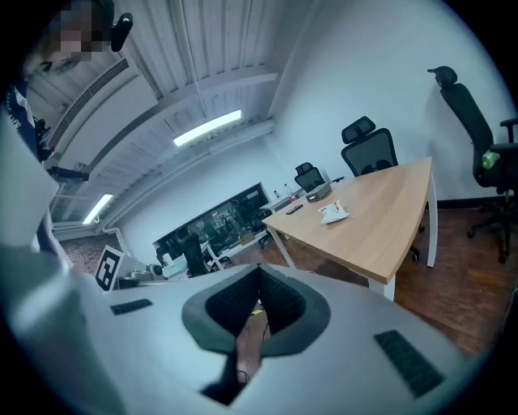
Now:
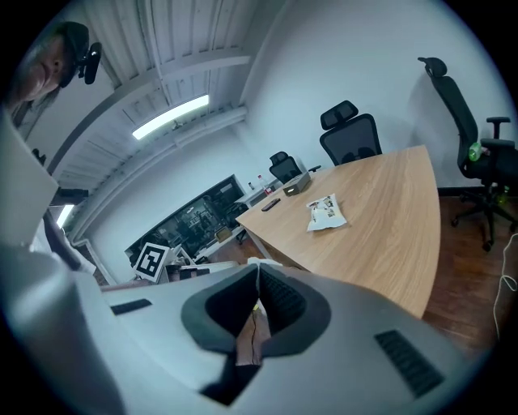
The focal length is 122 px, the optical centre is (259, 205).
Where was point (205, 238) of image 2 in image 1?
[228, 240]
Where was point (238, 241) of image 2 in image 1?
[260, 245]
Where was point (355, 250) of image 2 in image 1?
[351, 236]
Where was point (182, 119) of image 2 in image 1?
[216, 130]
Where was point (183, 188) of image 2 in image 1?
[213, 192]
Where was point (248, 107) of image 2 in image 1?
[275, 120]
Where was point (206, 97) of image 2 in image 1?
[239, 112]
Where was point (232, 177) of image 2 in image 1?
[259, 184]
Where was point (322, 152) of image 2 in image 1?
[344, 164]
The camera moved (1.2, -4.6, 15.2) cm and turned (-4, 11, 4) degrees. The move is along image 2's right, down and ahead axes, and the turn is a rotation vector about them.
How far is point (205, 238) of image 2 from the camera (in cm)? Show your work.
Same point in image 1: (228, 240)
Lens distortion: small
With the camera's turn undone = (228, 240) rotated by (4, -11, -4) degrees = (205, 236)
Disparity in y = 236 - 238 = -2 px, too small to triangulate
Estimated depth ≈ 295.2 cm
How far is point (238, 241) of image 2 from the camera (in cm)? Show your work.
Same point in image 1: (260, 245)
Lens distortion: small
With the camera's turn undone = (260, 245) rotated by (4, -11, -4) degrees = (239, 237)
Disparity in y = 237 - 241 = -4 px, too small to triangulate
Estimated depth ≈ 266.3 cm
